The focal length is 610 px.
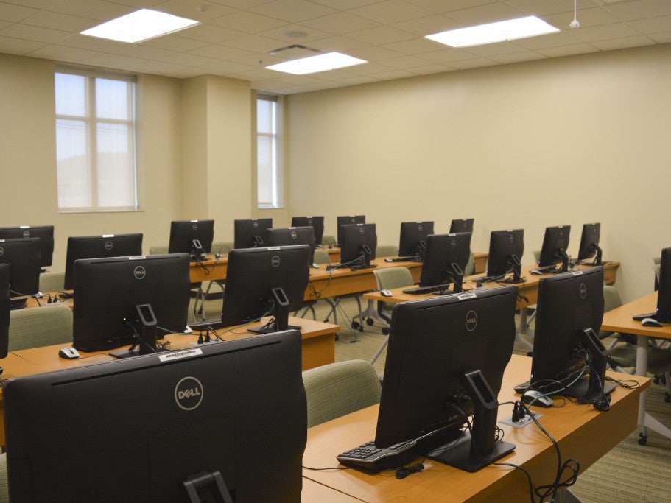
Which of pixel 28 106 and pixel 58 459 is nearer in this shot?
pixel 58 459

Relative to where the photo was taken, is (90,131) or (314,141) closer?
(90,131)

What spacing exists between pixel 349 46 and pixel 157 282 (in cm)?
514

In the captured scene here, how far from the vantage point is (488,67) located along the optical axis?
27.0ft

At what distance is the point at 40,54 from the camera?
294 inches

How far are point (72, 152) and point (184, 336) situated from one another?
6278mm

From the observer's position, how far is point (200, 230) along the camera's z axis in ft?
20.6

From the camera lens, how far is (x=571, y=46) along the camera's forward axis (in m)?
7.00

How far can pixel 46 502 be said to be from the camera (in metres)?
0.88

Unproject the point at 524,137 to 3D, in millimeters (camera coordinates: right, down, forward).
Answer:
(2444, -1480, 7974)

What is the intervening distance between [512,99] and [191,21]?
423 cm

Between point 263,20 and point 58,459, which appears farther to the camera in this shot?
point 263,20

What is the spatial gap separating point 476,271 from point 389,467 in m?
6.48

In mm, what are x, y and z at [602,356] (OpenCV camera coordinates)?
(923, 361, 2124)

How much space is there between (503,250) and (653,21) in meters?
2.96

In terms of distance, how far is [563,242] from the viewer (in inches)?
235

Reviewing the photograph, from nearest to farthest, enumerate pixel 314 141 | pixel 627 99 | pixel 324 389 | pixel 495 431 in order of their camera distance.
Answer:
pixel 495 431, pixel 324 389, pixel 627 99, pixel 314 141

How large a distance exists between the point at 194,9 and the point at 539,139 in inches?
179

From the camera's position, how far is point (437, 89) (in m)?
8.80

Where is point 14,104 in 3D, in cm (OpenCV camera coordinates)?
(-397, -182, 761)

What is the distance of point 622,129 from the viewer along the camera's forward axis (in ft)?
23.6

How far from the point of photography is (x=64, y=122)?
8256 mm

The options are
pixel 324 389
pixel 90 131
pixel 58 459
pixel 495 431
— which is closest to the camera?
pixel 58 459
